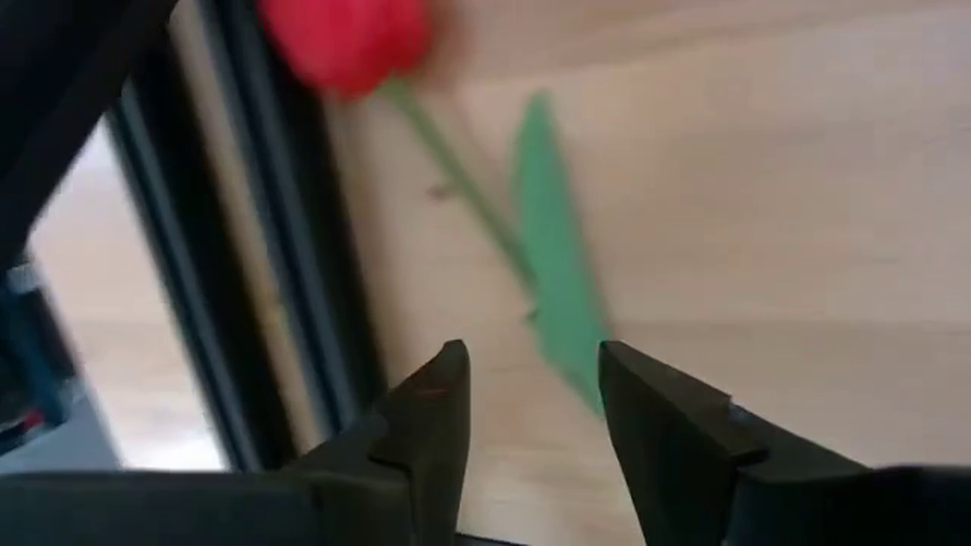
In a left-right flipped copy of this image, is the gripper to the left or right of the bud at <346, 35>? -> left
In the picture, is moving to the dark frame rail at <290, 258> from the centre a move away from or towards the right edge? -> away from
